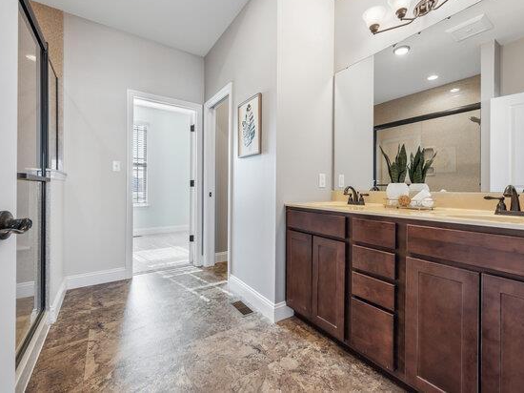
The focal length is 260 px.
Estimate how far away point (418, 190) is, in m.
1.785
